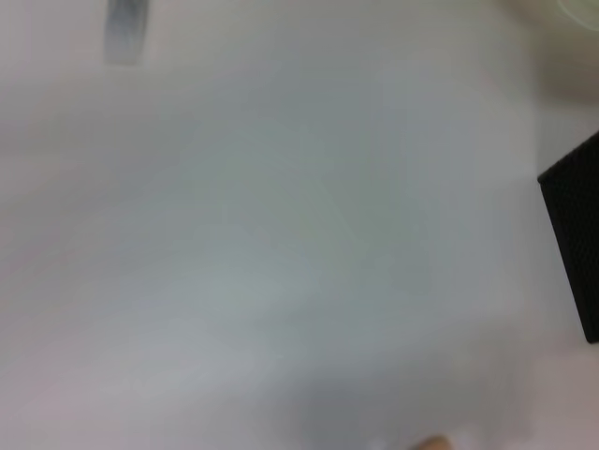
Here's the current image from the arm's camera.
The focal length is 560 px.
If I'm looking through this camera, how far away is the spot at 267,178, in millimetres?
The depth is 228 millimetres.
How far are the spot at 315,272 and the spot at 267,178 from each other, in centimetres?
Around 4.3 centimetres, point to point.
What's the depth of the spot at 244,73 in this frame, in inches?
9.6 inches or so.
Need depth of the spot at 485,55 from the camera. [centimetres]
Its depth is about 26.3 centimetres.
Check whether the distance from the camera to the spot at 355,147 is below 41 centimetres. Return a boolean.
True
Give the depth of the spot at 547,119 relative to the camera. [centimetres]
Close to 25.6 centimetres.
